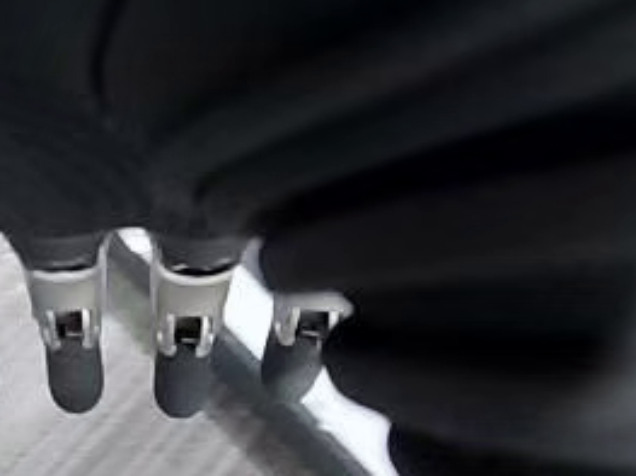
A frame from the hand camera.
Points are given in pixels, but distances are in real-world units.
- Straight-line distance, pixel (496, 93) to pixel (610, 305)? Tell me briefly.
- Just about 1.8 cm.
- Length of the straight line joining pixel (593, 426) and pixel (424, 300)? Tell me briefly.
- My estimate is 1.8 cm.
- Q: distance between pixel (177, 22) and pixel (247, 453)? Tell me briefly.
- It comes to 64.2 cm.
- distance camera pixel (610, 305)
Tell me briefly.
- Depth: 6.3 cm.
- How much distance separates the camera from pixel (424, 300)? Tell me briefly.
- Roughly 7.5 cm from the viewpoint.
- How far away from the viewer does pixel (477, 469) sit? Tell me briefly.
- Maybe 7.8 cm.
- Which object has the greater depth, pixel (247, 453) or pixel (593, 426)? Tell me briefly.
- Pixel (247, 453) is deeper.
- Is pixel (177, 22) more distant from the camera than 4 cm?
- Yes.
